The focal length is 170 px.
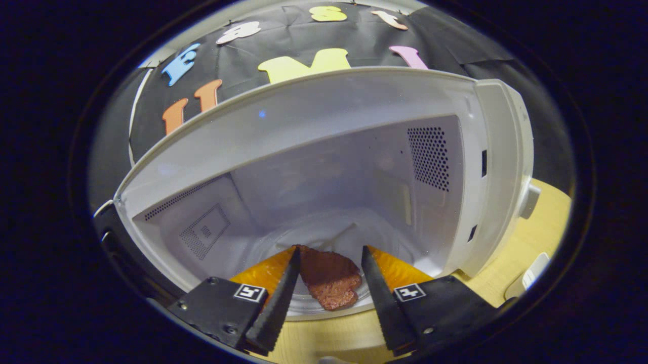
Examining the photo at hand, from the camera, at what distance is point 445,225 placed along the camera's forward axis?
0.427 feet

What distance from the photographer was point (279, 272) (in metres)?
0.098

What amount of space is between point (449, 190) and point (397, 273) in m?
0.093

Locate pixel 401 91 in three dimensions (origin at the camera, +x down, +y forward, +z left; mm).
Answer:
(-53, 61, -36)

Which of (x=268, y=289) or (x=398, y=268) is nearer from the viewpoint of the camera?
(x=268, y=289)

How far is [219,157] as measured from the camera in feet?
0.205

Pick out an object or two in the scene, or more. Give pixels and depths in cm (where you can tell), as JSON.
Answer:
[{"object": "glass turntable", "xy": [334, 235]}, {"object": "food", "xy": [329, 280], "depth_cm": 16.5}]

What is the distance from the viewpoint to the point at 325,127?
0.063 meters

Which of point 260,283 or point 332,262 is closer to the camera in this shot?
point 260,283

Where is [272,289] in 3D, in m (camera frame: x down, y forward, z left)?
(0.069, 0.074, 0.032)

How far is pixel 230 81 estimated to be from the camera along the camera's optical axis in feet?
1.353

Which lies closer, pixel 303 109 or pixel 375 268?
pixel 303 109

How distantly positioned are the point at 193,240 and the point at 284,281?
0.143 metres

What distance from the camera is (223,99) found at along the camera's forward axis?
426 millimetres

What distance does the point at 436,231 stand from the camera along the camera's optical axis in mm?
147

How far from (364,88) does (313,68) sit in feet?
2.002

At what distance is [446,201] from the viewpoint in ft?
0.405

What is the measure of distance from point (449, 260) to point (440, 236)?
37mm
